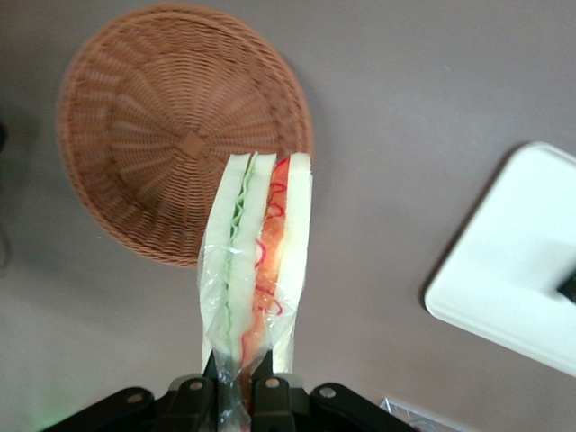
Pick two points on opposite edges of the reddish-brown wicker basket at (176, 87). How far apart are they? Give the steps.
Real size ≈ 28.0 cm
Edges: (87, 206), (260, 38)
Size in the image = √((260 - 87)² + (206 - 38)²) = 241 px
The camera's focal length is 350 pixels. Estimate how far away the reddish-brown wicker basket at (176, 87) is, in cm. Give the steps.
Depth = focal length × real size / size in the image = 350 × 28.0 / 241 = 40.7 cm
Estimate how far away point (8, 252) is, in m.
0.51
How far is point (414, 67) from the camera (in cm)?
41.0
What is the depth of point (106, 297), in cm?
52.5
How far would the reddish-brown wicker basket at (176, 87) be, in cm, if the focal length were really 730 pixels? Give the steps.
Depth = focal length × real size / size in the image = 730 × 28.0 / 241 = 84.8 cm
